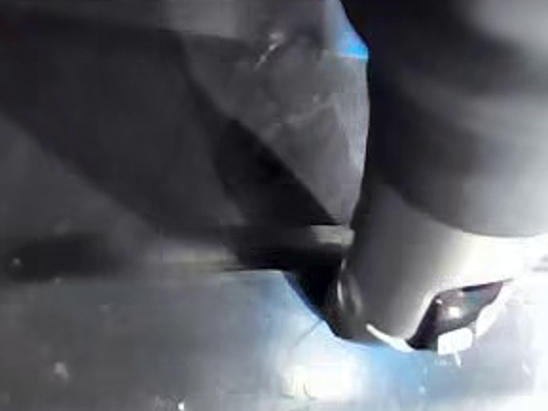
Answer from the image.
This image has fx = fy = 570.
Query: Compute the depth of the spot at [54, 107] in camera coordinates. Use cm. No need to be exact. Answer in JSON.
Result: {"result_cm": 11}
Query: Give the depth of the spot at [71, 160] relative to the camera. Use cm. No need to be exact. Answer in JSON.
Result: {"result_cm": 11}
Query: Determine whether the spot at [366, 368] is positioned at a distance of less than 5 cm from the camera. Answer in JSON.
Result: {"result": false}
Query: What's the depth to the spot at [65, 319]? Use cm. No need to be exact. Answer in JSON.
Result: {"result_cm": 11}
